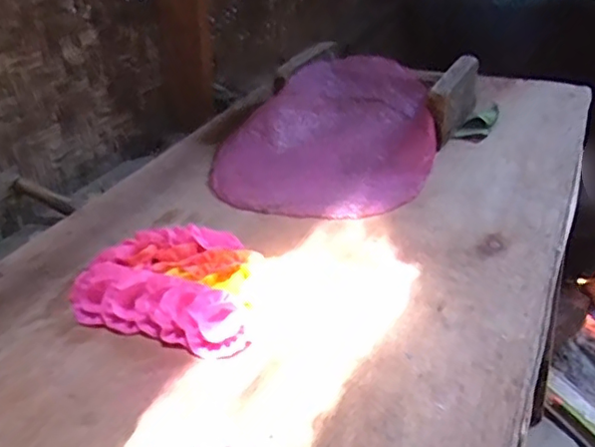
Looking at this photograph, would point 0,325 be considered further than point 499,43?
No

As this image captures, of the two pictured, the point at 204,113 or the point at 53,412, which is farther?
the point at 204,113

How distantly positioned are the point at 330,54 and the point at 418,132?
252 millimetres

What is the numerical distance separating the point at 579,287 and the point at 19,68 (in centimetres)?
165.9

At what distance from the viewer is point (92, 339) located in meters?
0.637

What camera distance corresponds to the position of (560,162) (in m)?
0.901

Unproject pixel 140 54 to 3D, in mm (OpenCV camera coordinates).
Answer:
(-299, -321, 1162)

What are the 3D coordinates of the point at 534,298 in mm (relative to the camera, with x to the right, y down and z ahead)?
(255, 81, 658)

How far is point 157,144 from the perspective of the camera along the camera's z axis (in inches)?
49.36

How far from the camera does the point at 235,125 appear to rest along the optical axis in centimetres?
103.4

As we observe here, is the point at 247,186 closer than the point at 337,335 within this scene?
No

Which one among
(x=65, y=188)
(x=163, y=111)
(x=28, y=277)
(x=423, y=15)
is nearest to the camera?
(x=28, y=277)

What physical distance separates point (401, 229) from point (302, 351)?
24.2 centimetres

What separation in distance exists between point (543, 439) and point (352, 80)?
1114mm

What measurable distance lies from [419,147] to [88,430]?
1.988 feet

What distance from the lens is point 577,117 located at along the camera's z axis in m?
1.022

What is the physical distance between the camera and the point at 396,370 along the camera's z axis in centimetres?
59.0

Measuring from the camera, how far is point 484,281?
694 mm

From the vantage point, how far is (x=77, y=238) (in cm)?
80.2

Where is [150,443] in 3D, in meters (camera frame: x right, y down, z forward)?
(-0.125, 0.187, 0.522)

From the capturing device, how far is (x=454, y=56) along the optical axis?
1540 millimetres

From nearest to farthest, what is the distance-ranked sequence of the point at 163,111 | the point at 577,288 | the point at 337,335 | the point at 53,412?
the point at 53,412 < the point at 337,335 < the point at 163,111 < the point at 577,288

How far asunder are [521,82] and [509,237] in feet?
1.537
